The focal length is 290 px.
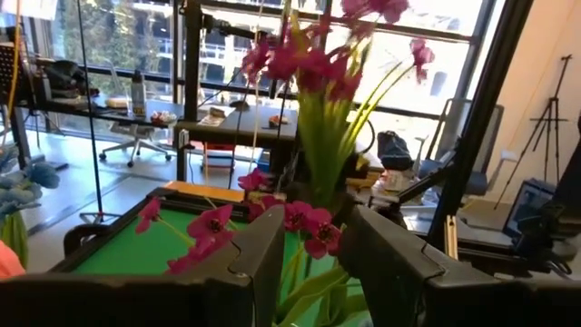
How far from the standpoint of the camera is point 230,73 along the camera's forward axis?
3189mm

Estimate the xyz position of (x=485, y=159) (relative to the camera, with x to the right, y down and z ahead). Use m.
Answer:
(1.643, -0.060, 2.498)

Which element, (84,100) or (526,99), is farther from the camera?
(526,99)

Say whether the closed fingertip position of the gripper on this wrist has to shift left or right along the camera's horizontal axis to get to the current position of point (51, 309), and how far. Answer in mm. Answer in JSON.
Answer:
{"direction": "left", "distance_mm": 40}

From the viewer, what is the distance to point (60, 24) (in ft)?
9.985

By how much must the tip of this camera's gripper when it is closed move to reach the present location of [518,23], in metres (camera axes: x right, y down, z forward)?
(0.410, -0.286, 0.432)

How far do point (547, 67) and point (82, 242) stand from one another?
12.184 feet

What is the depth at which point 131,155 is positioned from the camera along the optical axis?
314.5cm

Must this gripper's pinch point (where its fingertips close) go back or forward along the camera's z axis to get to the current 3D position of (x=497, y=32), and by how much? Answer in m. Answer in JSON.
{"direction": "forward", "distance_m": 0.454}

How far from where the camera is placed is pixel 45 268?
5.236 feet

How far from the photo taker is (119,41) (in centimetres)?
315.4

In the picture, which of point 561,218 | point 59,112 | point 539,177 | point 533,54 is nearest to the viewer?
point 561,218

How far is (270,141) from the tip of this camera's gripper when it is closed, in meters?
0.941

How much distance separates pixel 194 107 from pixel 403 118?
9.301 ft

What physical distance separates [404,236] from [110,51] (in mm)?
3918

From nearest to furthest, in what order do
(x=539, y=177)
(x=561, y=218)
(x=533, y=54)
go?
(x=561, y=218), (x=533, y=54), (x=539, y=177)

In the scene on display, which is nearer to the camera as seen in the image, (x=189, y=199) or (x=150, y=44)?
(x=189, y=199)

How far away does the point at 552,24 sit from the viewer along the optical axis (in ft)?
8.535

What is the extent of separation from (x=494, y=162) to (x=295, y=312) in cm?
341.5

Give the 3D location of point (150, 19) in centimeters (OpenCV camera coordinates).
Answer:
(-151.7, -155.8, 309.2)

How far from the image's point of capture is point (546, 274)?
0.702m

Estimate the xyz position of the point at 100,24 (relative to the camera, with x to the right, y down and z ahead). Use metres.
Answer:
(-2.045, -1.508, 3.083)

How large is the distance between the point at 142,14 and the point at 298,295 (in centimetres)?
367.8

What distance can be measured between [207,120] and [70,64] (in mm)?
2000

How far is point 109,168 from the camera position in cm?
284.0

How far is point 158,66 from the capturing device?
10.720 feet

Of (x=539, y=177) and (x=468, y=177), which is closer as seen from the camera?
(x=468, y=177)
